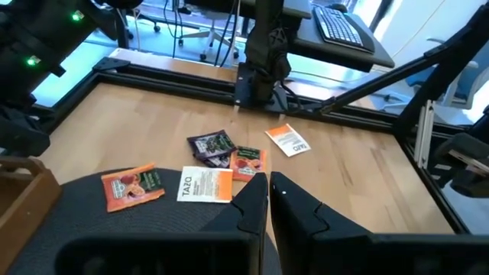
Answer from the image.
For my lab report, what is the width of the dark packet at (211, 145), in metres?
0.074 metres.

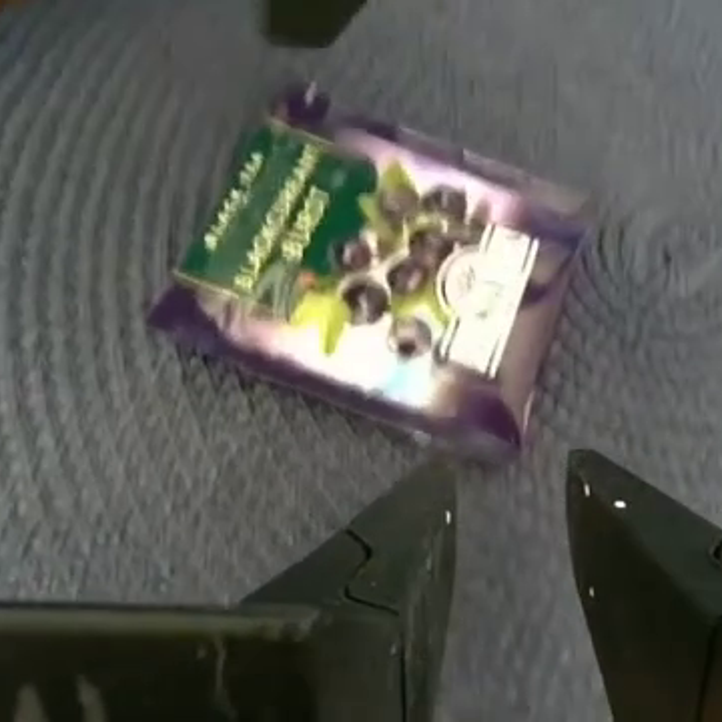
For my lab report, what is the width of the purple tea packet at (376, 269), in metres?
0.077 metres.

